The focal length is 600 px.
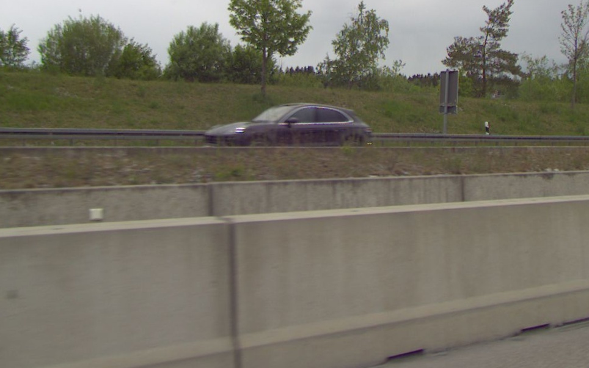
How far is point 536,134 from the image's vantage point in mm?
34758

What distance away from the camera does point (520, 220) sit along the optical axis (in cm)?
448

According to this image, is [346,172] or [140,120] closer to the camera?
[346,172]

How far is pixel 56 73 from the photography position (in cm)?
2662

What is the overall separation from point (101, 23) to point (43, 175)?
28553 millimetres

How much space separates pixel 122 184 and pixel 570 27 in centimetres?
4283

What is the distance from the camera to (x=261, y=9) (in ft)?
88.4

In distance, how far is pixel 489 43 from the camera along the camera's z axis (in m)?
47.8

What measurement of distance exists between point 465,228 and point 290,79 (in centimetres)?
3354

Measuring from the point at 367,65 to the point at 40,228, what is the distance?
115 feet

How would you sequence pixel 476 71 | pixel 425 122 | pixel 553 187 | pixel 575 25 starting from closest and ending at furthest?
pixel 553 187, pixel 425 122, pixel 575 25, pixel 476 71

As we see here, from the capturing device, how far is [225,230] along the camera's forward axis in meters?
6.12

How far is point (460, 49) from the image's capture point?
150ft

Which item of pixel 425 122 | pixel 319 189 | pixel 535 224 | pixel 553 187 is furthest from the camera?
pixel 425 122

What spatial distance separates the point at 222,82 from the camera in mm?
32811

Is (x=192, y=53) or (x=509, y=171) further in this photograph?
(x=192, y=53)

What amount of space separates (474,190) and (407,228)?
4.29 metres

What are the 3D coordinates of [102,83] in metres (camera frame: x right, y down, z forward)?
(-8.53, -4.30, 26.58)

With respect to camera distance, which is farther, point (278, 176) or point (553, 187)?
point (553, 187)

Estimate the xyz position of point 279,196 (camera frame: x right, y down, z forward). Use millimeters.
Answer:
(-161, 127, 6441)

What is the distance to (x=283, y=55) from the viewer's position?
29434 mm

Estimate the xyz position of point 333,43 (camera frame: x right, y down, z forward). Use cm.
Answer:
(260, -903, 3952)

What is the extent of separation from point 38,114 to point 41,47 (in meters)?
10.6
